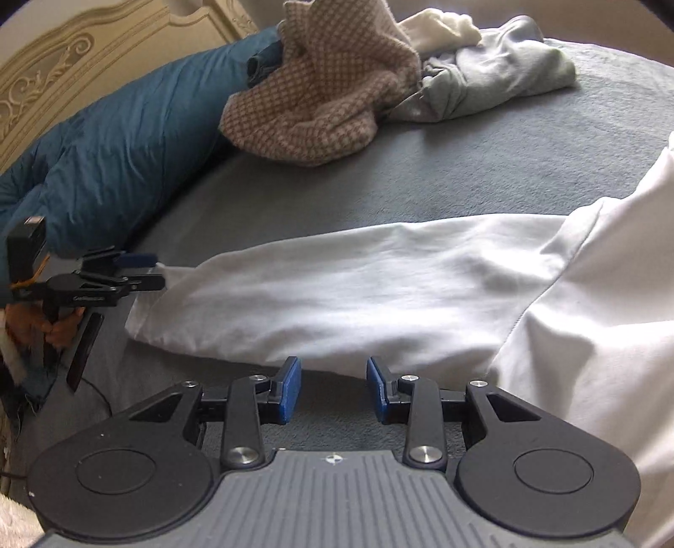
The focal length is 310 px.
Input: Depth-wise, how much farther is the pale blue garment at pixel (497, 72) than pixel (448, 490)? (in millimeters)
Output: approximately 231 millimetres
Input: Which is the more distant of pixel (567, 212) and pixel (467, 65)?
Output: pixel (467, 65)
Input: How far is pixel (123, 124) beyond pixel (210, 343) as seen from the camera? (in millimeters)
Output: approximately 239 millimetres
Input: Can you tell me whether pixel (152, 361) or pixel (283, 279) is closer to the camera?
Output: pixel (283, 279)
